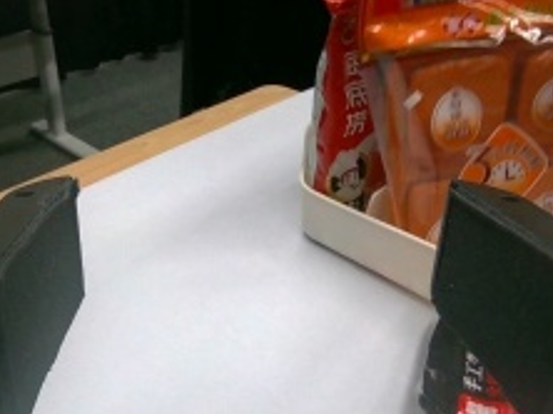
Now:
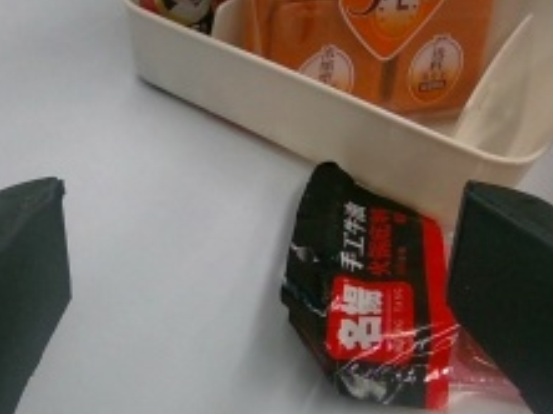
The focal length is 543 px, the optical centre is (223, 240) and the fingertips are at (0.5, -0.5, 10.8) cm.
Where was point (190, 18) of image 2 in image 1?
[348, 197]
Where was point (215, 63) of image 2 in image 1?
[363, 230]
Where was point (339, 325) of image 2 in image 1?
out of view
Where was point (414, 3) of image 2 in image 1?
[520, 174]
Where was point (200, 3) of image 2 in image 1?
[356, 188]
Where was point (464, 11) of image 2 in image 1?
out of view
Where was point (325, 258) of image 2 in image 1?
[451, 379]
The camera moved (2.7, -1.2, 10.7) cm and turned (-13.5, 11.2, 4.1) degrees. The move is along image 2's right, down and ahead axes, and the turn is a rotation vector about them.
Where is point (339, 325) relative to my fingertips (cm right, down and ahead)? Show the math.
Same point in image 1: out of view, so can't triangulate
Depth by eye ≈ 21.2 cm
Right of the camera = (x − centre x) × depth ÷ focal length = (339 − 223) × 21.2 ÷ 543 = 4.5 cm
Down from the camera = (y − centre y) × depth ÷ focal length = (325 − 240) × 21.2 ÷ 543 = 3.3 cm
From the fingertips = (right, down, depth) − fingertips = (4.5, 3.3, 21.2) − (0.5, -0.5, 10.8) = (4.0, 3.8, 10.4) cm
Between the fingers? no
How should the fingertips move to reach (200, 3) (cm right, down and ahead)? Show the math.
Same point in image 1: (356, 188)
Lens distortion: small
With the camera's turn undone = (356, 188) rotated by (13.5, -11.2, -4.1) degrees = (242, 50)
Parallax in y = 50 − 3 = 47 px
Pixels from centre = 50 − 240 = -190 px
Depth = (focal length × move down − pixels from centre × move ahead) ÷ parallax = (543 × (-1.2) − (-190) × 10.7) ÷ 47 = (-651.6 − (-2033)) ÷ 47 = 1381.4 ÷ 47 = 29.4 cm
Right of the camera = (x − centre x) × depth ÷ focal length = (200 − 223) × 29.4 ÷ 543 = -1.2 cm
Down from the camera = (y − centre y) × depth ÷ focal length = (3 − 240) × 29.4 ÷ 543 = -12.8 cm
From the fingertips = (right, down, depth) − fingertips = (-1.2, -12.8, 29.4) − (0.5, -0.5, 10.8) = (-1.7, -12.3, 18.6) cm
Between the fingers? no
